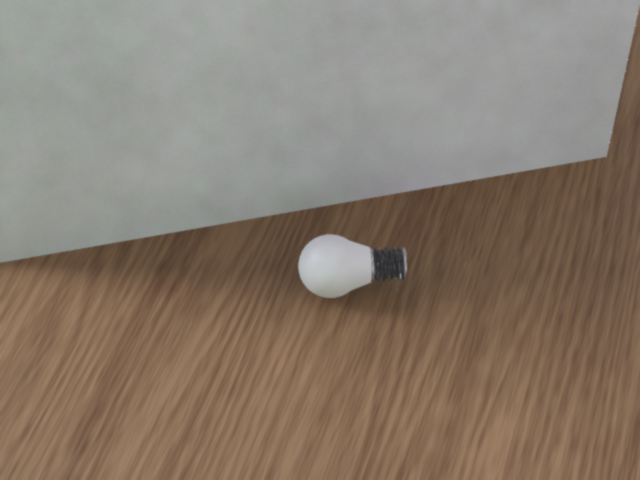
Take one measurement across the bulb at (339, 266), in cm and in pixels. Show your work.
Physical size ≈ 3.6 cm
Endpoints: (299, 266), (406, 266)
Apparent size = 406 - 299 = 107 px
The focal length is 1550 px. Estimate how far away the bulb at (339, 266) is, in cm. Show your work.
Distance = focal length × physical size / apparent size = 1550 × 3.6 / 107 = 52.1 cm
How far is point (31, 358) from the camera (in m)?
0.506
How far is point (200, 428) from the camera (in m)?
0.488
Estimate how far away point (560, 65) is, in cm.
53.8
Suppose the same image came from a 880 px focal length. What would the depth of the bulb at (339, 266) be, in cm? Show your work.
Distance = focal length × physical size / apparent size = 880 × 3.6 / 107 = 29.6 cm
